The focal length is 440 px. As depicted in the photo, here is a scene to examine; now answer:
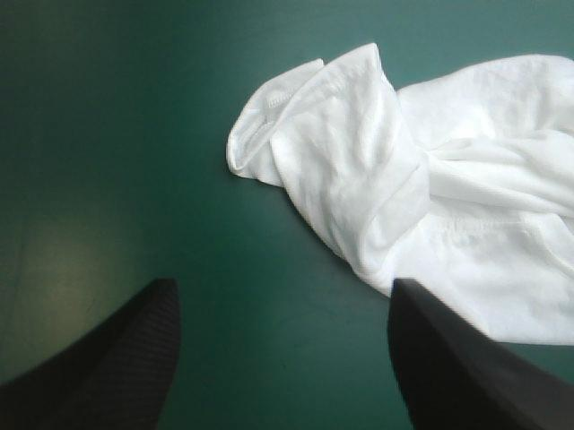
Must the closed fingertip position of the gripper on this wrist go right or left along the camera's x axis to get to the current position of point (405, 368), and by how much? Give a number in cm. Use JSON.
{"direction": "right", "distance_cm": 2.7}

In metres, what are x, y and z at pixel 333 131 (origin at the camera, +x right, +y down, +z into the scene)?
(0.035, -0.043, 0.311)

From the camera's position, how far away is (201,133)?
307 mm

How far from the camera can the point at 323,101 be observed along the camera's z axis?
1.022 ft

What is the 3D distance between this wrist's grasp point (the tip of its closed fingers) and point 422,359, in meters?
0.037

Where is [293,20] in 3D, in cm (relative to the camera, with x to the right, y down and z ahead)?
(0.7, -12.2, 31.4)

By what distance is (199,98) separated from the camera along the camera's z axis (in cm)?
30.8

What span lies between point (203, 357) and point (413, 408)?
22.4 cm

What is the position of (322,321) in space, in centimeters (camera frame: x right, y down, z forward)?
(2.7, 8.9, 30.6)

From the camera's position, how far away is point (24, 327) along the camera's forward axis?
0.296m

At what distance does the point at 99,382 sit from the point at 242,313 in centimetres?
23.7

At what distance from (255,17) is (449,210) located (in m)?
0.193

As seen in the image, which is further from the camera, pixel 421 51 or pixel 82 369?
pixel 421 51

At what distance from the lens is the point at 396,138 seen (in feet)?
1.024

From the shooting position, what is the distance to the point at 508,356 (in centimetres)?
8.0

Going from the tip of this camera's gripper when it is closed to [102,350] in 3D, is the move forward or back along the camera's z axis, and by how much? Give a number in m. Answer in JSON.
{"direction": "back", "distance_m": 0.039}

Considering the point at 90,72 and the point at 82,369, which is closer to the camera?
the point at 82,369

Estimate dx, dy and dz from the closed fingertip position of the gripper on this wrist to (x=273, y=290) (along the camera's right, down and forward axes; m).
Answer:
(-0.009, 0.036, 0.185)

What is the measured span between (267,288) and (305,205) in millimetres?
63

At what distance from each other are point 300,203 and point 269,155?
40 mm

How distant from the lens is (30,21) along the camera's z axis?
304 mm

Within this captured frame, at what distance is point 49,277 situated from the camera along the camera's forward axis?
29.8 centimetres

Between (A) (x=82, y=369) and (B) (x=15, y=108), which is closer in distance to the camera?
(A) (x=82, y=369)

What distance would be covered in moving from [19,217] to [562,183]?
37.4 centimetres

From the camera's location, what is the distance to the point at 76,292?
298mm
